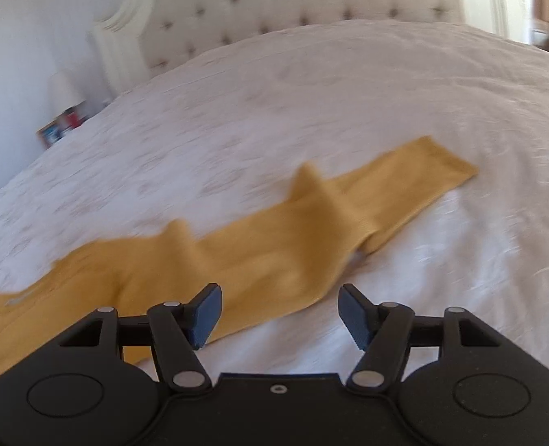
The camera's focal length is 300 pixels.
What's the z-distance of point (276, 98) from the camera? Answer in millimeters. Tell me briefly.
Relative to the camera, point (276, 98) sits at a depth of 558 millimeters.
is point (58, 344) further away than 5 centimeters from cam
yes
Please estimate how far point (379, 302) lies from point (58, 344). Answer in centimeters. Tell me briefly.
Straight-line distance, point (379, 302) to point (58, 344): 16.8 centimeters.
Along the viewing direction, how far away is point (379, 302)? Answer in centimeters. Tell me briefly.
From the lens, point (379, 302) is about 17.5 centimeters away.
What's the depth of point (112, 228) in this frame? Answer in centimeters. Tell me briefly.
Point (112, 228) sits 33.8 centimeters from the camera.
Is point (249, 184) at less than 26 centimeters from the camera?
no
